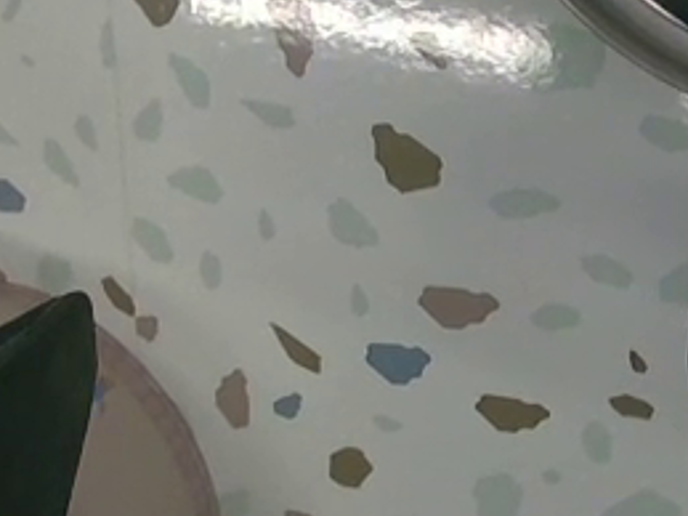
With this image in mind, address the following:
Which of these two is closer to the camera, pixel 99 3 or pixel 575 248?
pixel 575 248

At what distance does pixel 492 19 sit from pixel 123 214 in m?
0.13

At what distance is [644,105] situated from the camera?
0.692 ft

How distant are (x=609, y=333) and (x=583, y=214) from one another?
0.03 meters

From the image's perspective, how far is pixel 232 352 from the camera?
301mm

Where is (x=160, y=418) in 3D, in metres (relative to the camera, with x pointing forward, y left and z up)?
(0.320, 0.055, -0.048)

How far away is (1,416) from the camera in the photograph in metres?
0.12

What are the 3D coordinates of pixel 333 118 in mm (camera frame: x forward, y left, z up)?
(250, 2, 34)

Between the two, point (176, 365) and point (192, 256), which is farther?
point (176, 365)

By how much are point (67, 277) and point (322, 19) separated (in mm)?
129

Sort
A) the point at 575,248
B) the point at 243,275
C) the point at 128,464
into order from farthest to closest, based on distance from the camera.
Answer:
1. the point at 128,464
2. the point at 243,275
3. the point at 575,248

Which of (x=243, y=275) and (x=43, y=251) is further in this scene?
(x=43, y=251)

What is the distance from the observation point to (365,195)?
25.6 centimetres

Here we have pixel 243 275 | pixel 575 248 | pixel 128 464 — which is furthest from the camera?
pixel 128 464

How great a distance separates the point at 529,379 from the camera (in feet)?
0.83

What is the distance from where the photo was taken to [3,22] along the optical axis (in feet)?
0.95

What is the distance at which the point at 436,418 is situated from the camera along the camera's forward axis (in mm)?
274

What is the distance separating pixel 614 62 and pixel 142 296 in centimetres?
16.0

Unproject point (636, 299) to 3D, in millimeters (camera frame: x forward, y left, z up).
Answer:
(231, -65, -9)

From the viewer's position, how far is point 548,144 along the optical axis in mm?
226

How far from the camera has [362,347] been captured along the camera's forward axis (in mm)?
277

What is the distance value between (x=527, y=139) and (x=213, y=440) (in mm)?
146

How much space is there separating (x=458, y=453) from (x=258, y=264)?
0.237 ft
